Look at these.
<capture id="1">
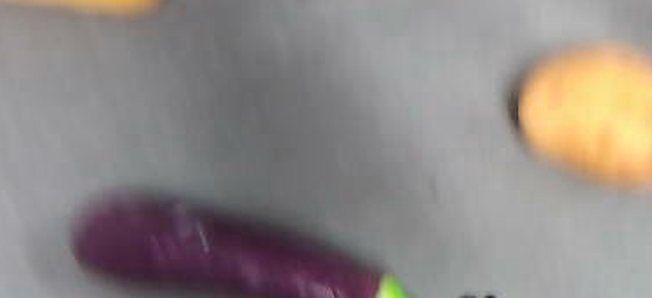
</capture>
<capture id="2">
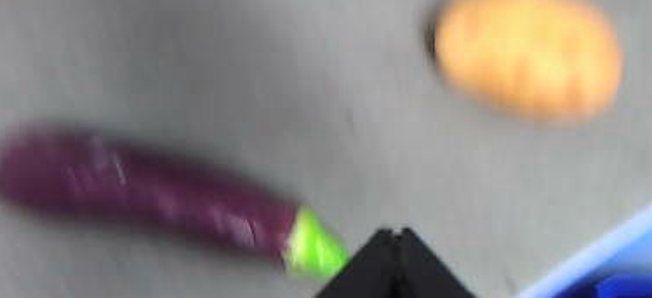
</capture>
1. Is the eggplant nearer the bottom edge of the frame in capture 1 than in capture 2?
yes
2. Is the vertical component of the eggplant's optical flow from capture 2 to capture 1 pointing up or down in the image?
down
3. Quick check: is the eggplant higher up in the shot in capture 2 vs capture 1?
yes
